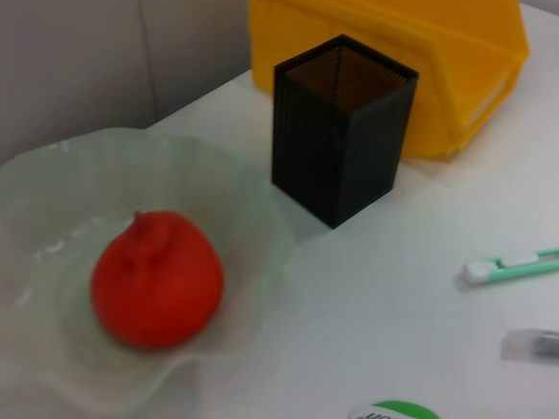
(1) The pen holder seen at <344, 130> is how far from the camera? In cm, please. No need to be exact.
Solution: roughly 37 cm
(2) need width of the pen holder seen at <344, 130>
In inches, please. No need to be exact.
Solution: roughly 4 in
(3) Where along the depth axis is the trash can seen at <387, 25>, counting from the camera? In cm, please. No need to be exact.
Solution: roughly 42 cm
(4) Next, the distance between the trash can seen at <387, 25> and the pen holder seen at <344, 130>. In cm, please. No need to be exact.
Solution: roughly 10 cm
